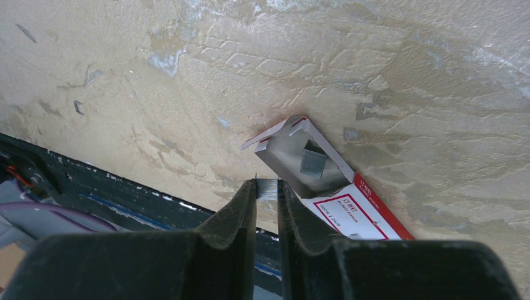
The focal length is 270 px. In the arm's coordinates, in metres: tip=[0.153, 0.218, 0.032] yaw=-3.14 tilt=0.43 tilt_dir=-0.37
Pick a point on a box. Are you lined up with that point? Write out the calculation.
Box: pixel (295, 150)
Spot straight below the gripper: (285, 169)
Offset right in the picture ≈ 0.005 m
Offset up in the picture ≈ 0.017 m
Picture right, in the arm's axes = (cos(yaw), sin(yaw)) = (cos(-3.14), sin(-3.14)) = (-1.000, -0.002)
Picture up, in the arm's axes = (-sin(yaw), cos(yaw)) = (0.002, -1.000)
Move = offset right * picture right + offset up * picture up = 0.005 * (-1.000, -0.002) + 0.017 * (0.002, -1.000) = (-0.005, -0.017) m
Goal = tip + move = (0.153, 0.218) + (-0.005, -0.017) = (0.148, 0.201) m
Length of the move = sqrt((-0.005)^2 + (-0.017)^2) = 0.018 m
Lined up (within 0.02 m)? 0.018 < 0.02, so yes
